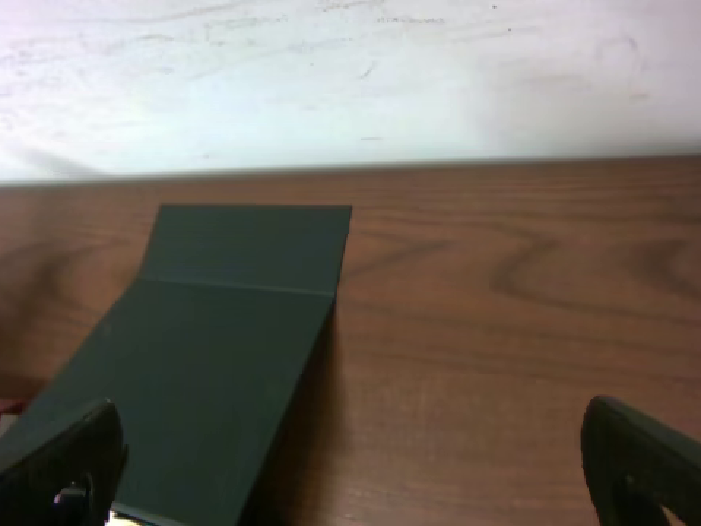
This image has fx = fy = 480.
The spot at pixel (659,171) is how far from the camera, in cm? 32.9 centimetres
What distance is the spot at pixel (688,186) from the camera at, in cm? 32.0 centimetres
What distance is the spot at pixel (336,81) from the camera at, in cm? 33.5 centimetres
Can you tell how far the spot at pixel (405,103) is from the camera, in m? 0.341 metres
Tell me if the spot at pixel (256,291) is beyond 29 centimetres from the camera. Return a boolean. true
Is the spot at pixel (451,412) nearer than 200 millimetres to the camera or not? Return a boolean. false
